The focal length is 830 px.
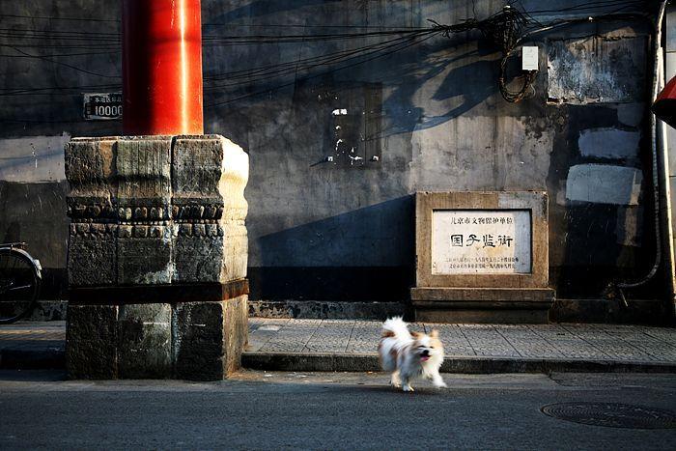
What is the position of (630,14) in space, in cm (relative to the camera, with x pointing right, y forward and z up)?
(421, 1194, 304)

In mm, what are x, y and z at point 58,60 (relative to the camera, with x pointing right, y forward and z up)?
(-4275, 12680, 2525)

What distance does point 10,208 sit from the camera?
501 inches

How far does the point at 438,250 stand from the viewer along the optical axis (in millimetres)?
11875

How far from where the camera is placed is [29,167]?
41.5 feet

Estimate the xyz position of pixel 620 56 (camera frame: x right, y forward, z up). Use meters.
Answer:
(4.09, 12.01, 2.45)

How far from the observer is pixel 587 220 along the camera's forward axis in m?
12.0

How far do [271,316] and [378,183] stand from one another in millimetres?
2548

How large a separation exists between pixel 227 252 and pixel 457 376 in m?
2.68

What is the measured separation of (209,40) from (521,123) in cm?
483

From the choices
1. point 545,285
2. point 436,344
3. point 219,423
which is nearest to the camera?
point 219,423

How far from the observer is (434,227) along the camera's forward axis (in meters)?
11.9

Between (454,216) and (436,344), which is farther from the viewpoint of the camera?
(454,216)

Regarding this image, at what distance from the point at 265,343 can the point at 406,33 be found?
17.3ft

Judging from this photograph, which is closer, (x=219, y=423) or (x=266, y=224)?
(x=219, y=423)

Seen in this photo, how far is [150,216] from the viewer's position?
810 cm

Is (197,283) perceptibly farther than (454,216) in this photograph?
No

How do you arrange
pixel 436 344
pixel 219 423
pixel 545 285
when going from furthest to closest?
pixel 545 285 > pixel 436 344 > pixel 219 423

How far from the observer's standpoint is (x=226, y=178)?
27.1 feet

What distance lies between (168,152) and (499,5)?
6278 mm

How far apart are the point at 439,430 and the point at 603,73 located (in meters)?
7.77

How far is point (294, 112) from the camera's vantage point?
488 inches

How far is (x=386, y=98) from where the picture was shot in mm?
12305
